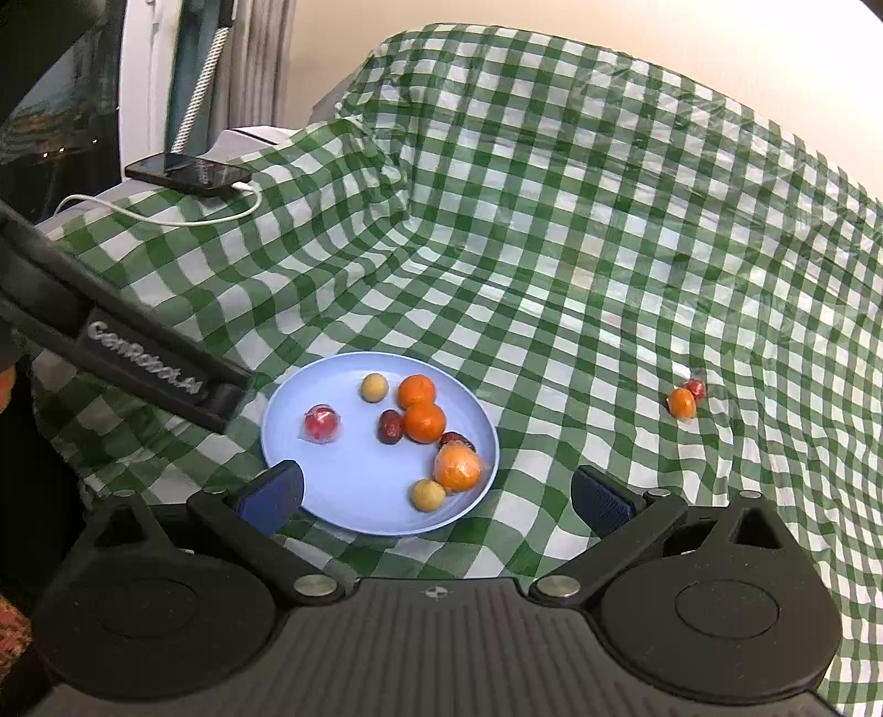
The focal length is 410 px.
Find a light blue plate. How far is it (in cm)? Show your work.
Position in the image: (357, 481)
Edges: (261, 425), (497, 462)
Size in pixels = √((497 − 261)² + (462 − 425)²) = 239 px
True size ≈ 19.9 cm
Depth = focal length × true size ÷ size in pixels = 410 × 19.9 ÷ 239 = 34.1 cm
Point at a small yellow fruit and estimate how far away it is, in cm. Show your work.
Position in the image: (427, 496)
Edges: (412, 486), (441, 505)
Size in pixels = √((441 − 412)² + (505 − 486)²) = 35 px
True size ≈ 2.7 cm
Depth = focal length × true size ÷ size in pixels = 410 × 2.7 ÷ 35 = 31.6 cm
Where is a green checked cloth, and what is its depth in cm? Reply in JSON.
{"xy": [559, 222], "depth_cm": 62.9}
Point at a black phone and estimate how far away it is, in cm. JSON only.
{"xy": [191, 175], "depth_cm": 34.9}
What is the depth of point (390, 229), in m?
0.647
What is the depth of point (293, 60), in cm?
83.2
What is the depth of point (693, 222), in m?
0.557
